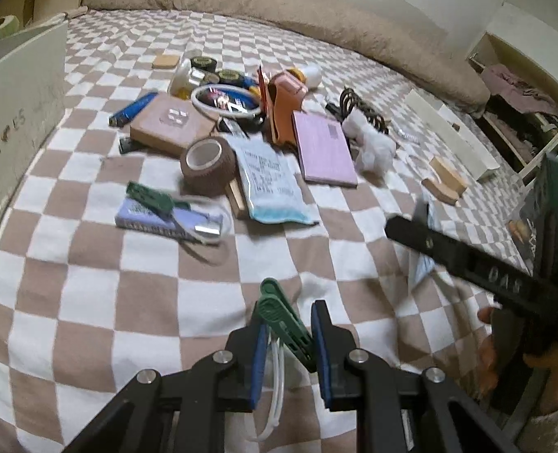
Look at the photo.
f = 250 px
Between pixel (x=417, y=299) and the flat medicine sachet @ (x=270, y=181), what's the distance? In centimetres, please.

Roughly 16.6 centimetres.

Report the depth value at the flat medicine sachet @ (x=270, y=181). In centimetres, please.

Roughly 20.8 centimetres.

What is the depth value of the checkered bedspread @ (x=85, y=275)? In centimetres, please.

Roughly 12.2 centimetres.

What depth would a depth sensor at the camera report for pixel (x=417, y=299)? In centimetres, please.

Roughly 19.5 centimetres.

Work out how far pixel (x=168, y=256) is from the camera's viewpoint. In centimetres, please.

Roughly 15.2 centimetres.

Which is nearest the camera out of pixel (x=393, y=95) and pixel (x=147, y=404)?

Pixel (x=147, y=404).

From this vantage point, how far off is pixel (x=467, y=105)? In centimetres, please.

Roughly 93.5 centimetres.

Pixel (x=168, y=256) is how far from the checkered bedspread @ (x=85, y=275)? In centimetres, please.

Roughly 5.9 centimetres.

